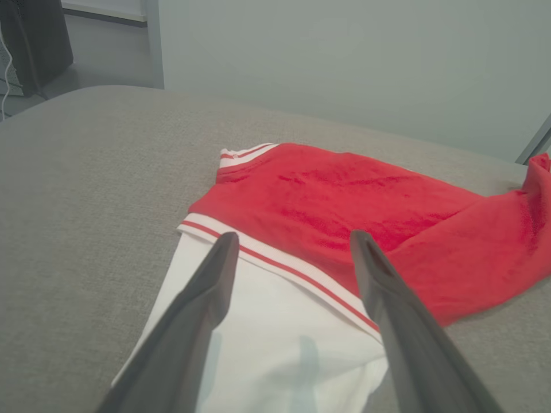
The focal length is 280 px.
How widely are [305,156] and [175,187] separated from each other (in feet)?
0.362

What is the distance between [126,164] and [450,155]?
1.281 feet

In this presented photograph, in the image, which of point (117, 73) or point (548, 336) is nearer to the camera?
point (548, 336)

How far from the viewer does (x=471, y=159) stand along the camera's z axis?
379mm

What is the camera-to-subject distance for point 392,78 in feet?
2.120

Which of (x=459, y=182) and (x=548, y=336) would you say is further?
(x=459, y=182)

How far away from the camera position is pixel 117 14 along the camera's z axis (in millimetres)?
2320

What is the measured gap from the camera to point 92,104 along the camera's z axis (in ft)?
1.141

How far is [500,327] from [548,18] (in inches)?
28.68

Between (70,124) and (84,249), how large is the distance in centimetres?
18.5

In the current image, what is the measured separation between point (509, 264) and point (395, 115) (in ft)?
1.935

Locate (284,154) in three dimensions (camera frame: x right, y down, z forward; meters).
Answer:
(0.008, -0.045, 0.249)

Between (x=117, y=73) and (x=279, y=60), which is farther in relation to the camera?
(x=117, y=73)

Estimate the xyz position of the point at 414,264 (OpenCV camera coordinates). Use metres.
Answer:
(0.093, 0.039, 0.180)

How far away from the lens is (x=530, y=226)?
211 mm

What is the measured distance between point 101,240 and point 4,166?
0.129 meters

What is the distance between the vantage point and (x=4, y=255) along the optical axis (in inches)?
6.75

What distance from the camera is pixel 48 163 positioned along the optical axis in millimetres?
243

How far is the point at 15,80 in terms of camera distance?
3.528ft

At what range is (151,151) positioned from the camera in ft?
0.886

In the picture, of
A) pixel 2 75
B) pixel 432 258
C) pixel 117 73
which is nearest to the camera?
pixel 432 258

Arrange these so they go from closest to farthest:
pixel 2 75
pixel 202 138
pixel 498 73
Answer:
pixel 202 138 → pixel 498 73 → pixel 2 75

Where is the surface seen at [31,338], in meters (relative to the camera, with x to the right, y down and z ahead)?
(-0.121, 0.065, 0.141)
